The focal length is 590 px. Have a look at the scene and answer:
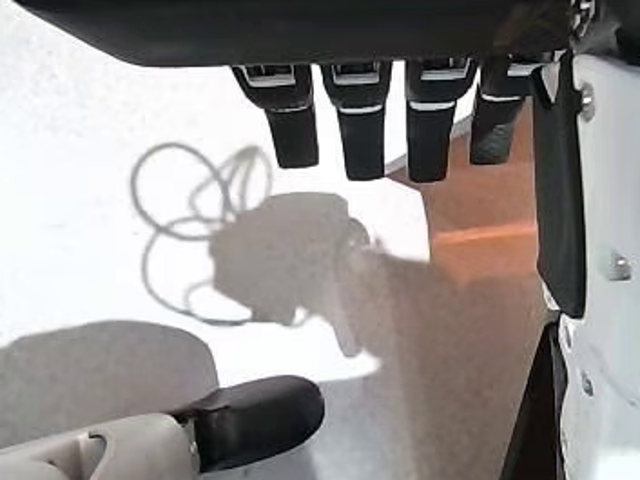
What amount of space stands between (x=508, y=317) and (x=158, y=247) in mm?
328

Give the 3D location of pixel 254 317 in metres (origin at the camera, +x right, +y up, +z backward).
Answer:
(-0.056, -0.068, -0.520)

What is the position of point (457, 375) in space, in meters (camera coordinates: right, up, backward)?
(0.127, -0.126, -0.531)

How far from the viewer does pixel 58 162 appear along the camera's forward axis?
0.527m

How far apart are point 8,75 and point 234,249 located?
24.6 cm

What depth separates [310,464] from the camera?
502 mm

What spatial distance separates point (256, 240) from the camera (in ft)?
1.749

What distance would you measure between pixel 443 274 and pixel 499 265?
59mm

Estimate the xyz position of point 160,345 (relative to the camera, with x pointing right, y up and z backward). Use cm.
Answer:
(-13.1, -8.7, -50.8)

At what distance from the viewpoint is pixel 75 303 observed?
508 mm

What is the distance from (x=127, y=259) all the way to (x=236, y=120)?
15.7 cm

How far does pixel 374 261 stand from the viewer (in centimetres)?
54.3

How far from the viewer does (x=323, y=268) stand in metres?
0.535

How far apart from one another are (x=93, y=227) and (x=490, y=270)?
0.360 meters

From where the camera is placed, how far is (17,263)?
1.671 ft

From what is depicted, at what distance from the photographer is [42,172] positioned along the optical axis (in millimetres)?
524

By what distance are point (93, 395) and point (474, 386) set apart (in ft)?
1.062

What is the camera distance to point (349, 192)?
1.811 feet
